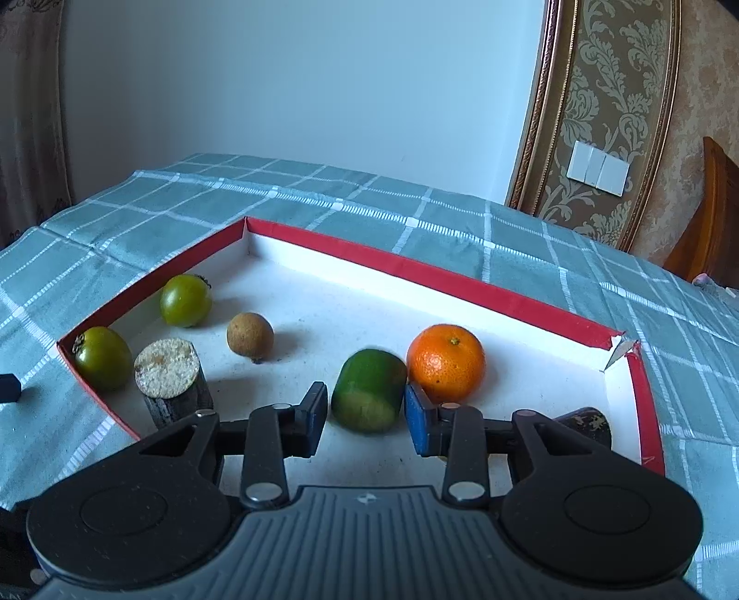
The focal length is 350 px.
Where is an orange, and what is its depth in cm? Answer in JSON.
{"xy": [446, 363], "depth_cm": 16.6}
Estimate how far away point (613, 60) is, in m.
0.449
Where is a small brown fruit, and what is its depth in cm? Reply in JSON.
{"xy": [250, 335], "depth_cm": 17.6}
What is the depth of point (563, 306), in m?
0.285
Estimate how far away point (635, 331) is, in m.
0.268
